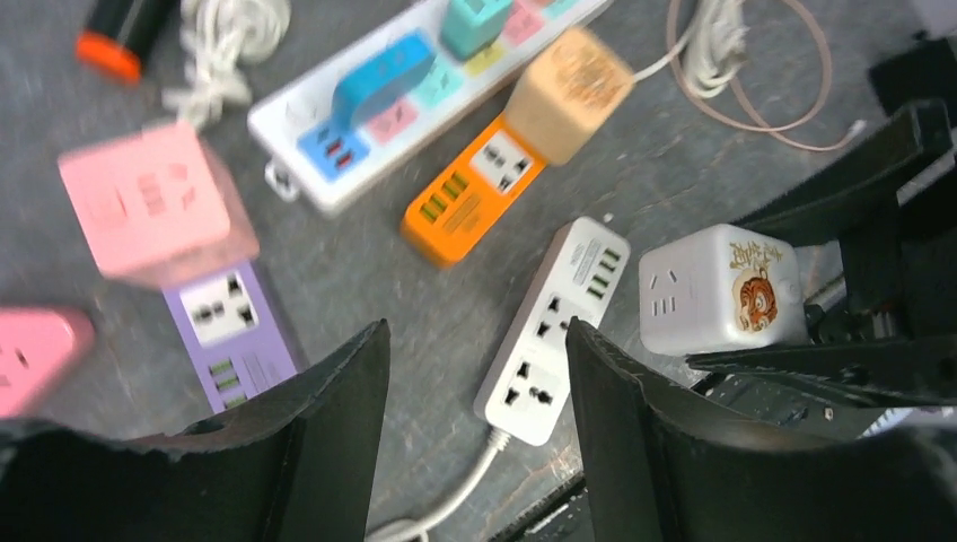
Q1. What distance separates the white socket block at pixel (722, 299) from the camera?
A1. Depth: 21.6 cm.

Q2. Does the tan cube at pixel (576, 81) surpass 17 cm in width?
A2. nope

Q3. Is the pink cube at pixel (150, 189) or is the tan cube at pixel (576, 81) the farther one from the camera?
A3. The tan cube, it's more distant.

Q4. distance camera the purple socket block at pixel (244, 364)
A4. 28.0 cm, roughly.

